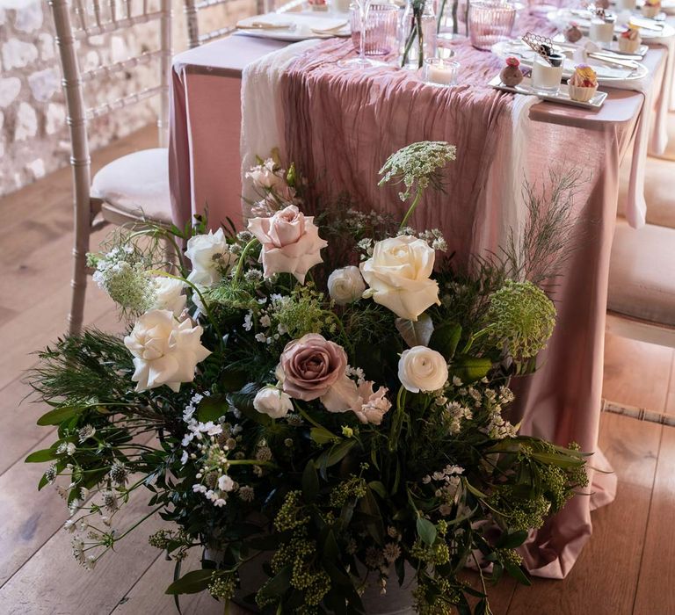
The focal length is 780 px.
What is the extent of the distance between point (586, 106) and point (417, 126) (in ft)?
0.95

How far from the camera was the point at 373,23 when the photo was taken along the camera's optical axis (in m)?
1.60

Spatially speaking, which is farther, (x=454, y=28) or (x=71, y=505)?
(x=454, y=28)

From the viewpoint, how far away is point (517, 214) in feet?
4.33

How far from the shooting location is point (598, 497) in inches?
66.0

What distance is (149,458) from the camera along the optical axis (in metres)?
1.19

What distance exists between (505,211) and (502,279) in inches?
6.2

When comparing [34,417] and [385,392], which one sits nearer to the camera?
[385,392]

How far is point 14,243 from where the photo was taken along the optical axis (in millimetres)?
2699

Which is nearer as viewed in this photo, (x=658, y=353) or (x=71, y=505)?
(x=71, y=505)

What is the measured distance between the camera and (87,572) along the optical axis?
1.50 metres

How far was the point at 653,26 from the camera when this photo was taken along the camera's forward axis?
182 centimetres

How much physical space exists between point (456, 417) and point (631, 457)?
0.93m

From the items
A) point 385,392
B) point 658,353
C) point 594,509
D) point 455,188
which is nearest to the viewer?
point 385,392

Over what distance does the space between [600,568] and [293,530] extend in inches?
30.5

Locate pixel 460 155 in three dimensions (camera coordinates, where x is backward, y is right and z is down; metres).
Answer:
(-1.36, 0.21, -0.26)

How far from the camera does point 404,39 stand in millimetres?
1614

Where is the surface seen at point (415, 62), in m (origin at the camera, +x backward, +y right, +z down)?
(-1.55, 0.15, -0.49)

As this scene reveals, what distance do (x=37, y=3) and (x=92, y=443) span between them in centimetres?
243

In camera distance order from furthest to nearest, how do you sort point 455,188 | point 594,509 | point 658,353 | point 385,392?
point 658,353 → point 594,509 → point 455,188 → point 385,392

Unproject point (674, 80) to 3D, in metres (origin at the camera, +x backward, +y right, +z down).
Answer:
(-2.12, 0.92, -0.62)

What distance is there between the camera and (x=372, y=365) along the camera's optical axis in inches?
45.6

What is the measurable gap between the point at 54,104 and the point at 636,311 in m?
2.60
